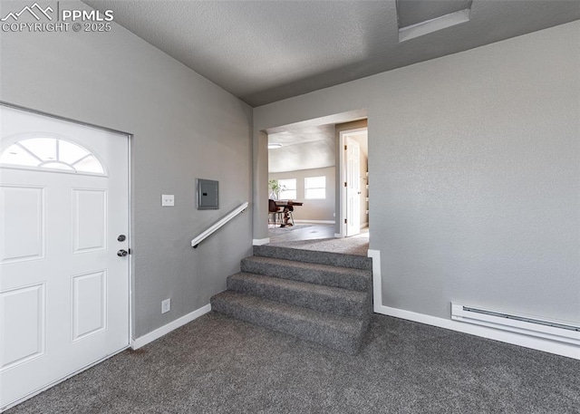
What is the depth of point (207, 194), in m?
2.643
